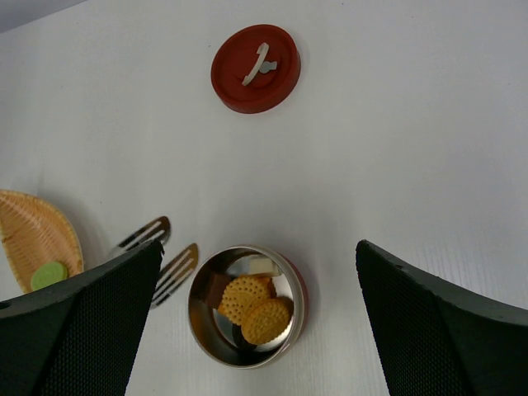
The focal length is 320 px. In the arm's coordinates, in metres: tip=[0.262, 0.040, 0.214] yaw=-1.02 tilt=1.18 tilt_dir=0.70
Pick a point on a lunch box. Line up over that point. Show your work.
Lunch box: at (292, 290)
Going straight down, the gripper lands at: (322, 272)
Gap right in the image ≈ -0.022 m
Gap up in the image ≈ -0.018 m
Image right, in the arm's axes = (cos(yaw), sin(yaw)) = (cos(-1.02), sin(-1.02)) = (0.523, -0.852)
Image up, in the arm's axes = (-sin(yaw), cos(yaw)) = (0.852, 0.523)
Move = gap right × image right + gap up × image up = -0.022 × (0.523, -0.852) + (-0.018) × (0.852, 0.523) = (-0.027, 0.009) m
Target = tip + move = (0.262, 0.040) + (-0.027, 0.009) = (0.235, 0.049) m
Distance to move = √((-0.027)² + 0.009²) = 0.028 m
Lined up before the move (within 0.02 m)? 0.028 ≥ 0.02, so no
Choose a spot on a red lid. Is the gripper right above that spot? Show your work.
Red lid: at (254, 68)
Going straight down, the gripper lands at: (322, 272)
Gap right in the image ≈ -0.061 m
Gap up in the image ≈ 0.230 m
Image right, in the arm's axes = (cos(yaw), sin(yaw)) = (cos(-1.02), sin(-1.02)) = (0.523, -0.852)
Image up, in the arm's axes = (-sin(yaw), cos(yaw)) = (0.852, 0.523)
Move = gap right × image right + gap up × image up = -0.061 × (0.523, -0.852) + 0.230 × (0.852, 0.523) = (0.164, 0.172) m
Target = tip + move = (0.262, 0.040) + (0.164, 0.172) = (0.426, 0.212) m
Distance to move = √(0.164² + 0.172²) = 0.238 m
Lined up (within 0.02 m)? 0.238 ≥ 0.02, so no
